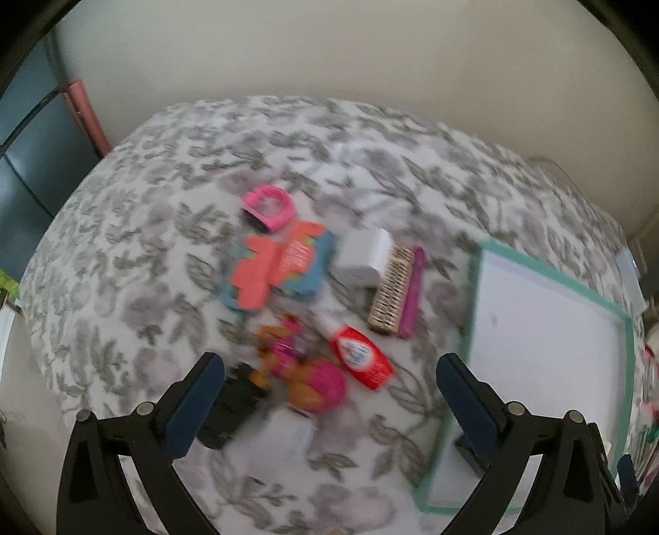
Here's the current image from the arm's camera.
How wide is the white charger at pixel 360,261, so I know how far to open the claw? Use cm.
4.2 centimetres
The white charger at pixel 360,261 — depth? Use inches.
7.7 inches
